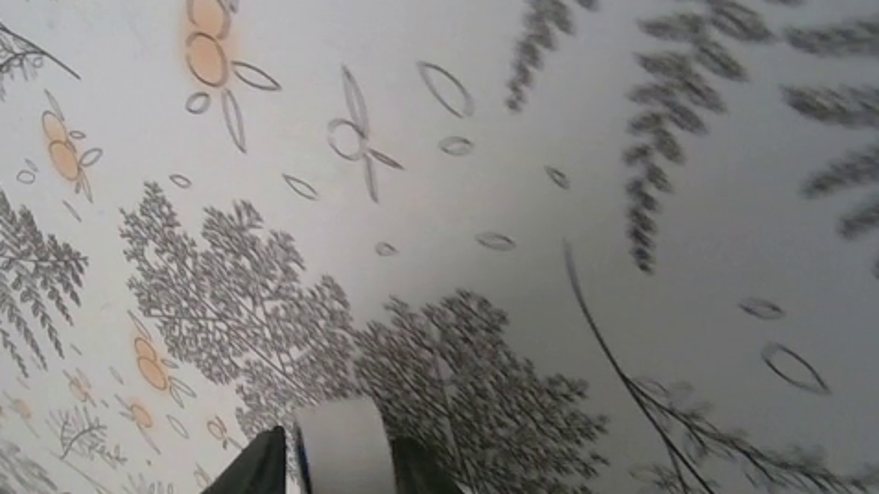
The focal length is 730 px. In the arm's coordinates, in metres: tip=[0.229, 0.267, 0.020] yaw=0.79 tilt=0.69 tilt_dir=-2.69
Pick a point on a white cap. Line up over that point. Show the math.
White cap: at (349, 480)
Going straight down, the gripper lands at: (364, 427)
Gap right in the image ≈ 0.011 m (measured in the arm's xy plane; from this camera angle, the point appears left of the landing spot)
Gap up in the image ≈ 0.008 m (measured in the arm's xy plane; from this camera angle, the point appears below the landing spot)
Image right, in the arm's axes = (cos(yaw), sin(yaw)) = (cos(0.79), sin(0.79)) = (0.704, 0.710)
Image up, in the arm's axes = (-sin(yaw), cos(yaw)) = (-0.710, 0.704)
Move = gap right × image right + gap up × image up = 0.011 × (0.704, 0.710) + 0.008 × (-0.710, 0.704) = (0.002, 0.013) m
New position = tip + move = (0.229, 0.267) + (0.002, 0.013) = (0.231, 0.280) m
Distance to move = √(0.002² + 0.013²) = 0.013 m
Already lined up (within 0.02 m)? 0.013 < 0.02, so yes
